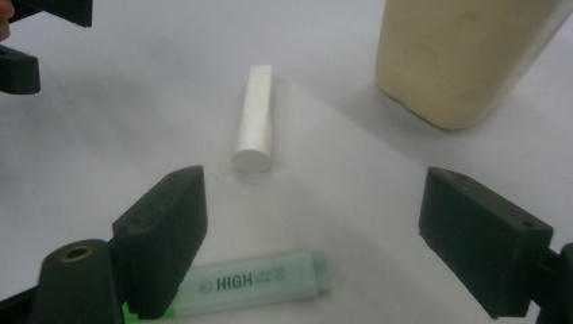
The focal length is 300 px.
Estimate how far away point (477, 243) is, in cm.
7.4
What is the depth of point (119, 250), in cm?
6.2
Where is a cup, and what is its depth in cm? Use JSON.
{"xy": [460, 46], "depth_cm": 15.5}
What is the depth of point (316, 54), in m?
0.267
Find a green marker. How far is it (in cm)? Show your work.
Position in the image: (281, 277)
Endpoints: (241, 260), (247, 305)
Size in pixels = √((247 − 241)² + (305 − 260)²) = 45 px
Real size ≈ 2.3 cm
Depth = focal length × real size / size in pixels = 300 × 2.3 / 45 = 15.3 cm
